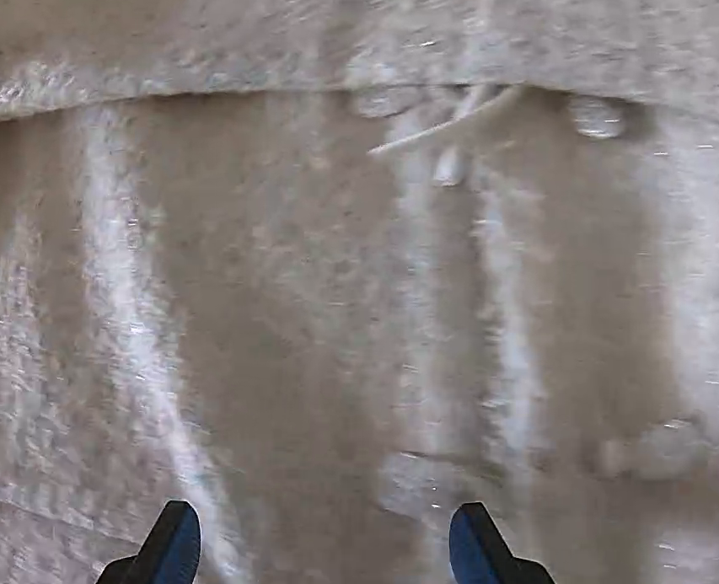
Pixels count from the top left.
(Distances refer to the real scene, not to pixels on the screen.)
direct distance the point at (716,517)–the point at (218,135)	16 cm
the point at (172,421) distance from viewpoint	11 cm
estimated depth of the point at (314,239)	12 cm
larger camera distance the point at (630,490) or the point at (218,135)	the point at (218,135)
the point at (716,517) range from camera	10 cm
the point at (101,541) camera depth	11 cm
